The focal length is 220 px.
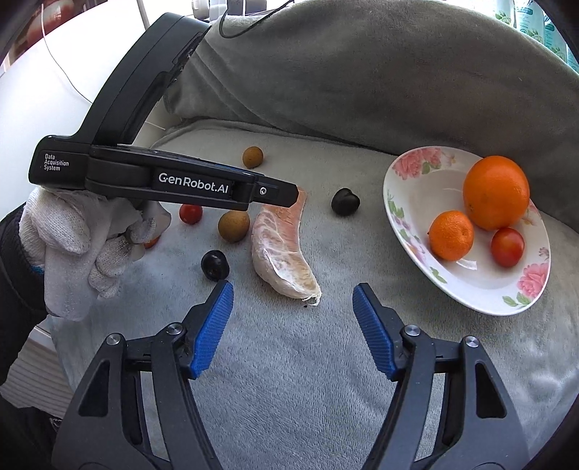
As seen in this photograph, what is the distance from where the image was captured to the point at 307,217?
0.646 ft

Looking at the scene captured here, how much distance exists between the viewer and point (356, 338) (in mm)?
125

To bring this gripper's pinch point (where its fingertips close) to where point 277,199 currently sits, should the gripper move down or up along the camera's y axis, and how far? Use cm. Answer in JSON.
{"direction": "up", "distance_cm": 5.7}

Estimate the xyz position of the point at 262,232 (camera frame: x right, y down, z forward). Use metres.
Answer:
(-0.021, 0.002, 0.161)

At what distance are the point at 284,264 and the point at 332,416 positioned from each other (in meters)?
0.105

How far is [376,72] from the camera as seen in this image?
6.47 inches

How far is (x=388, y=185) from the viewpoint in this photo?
161 millimetres

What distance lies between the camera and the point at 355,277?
153 mm

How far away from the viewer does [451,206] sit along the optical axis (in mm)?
167

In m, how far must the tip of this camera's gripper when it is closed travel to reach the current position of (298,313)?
0.026

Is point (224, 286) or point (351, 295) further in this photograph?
point (351, 295)

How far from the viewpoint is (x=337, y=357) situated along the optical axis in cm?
12.0

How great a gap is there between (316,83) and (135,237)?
23.0cm

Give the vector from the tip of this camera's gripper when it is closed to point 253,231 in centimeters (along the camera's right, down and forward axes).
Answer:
(-2.9, -3.5, 3.7)

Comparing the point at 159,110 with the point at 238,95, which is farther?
the point at 159,110

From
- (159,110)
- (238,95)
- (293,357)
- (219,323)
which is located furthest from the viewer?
(159,110)

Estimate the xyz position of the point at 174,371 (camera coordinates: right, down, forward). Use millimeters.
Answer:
(-36, 44, 52)

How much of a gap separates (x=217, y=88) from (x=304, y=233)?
11.42 inches

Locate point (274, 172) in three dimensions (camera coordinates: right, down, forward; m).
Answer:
(-0.018, -0.063, 0.246)

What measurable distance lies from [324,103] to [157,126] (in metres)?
0.371

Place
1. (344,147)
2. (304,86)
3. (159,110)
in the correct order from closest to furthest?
(304,86) < (344,147) < (159,110)

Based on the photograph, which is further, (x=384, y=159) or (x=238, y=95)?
(x=238, y=95)

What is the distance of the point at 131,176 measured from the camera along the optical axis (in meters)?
0.071

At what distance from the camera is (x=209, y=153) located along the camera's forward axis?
306 millimetres

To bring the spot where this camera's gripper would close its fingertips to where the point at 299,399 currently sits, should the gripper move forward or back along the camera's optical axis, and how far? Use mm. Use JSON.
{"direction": "back", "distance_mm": 25}

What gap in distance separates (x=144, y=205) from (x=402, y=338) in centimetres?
15.3

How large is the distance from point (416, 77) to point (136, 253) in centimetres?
28.0
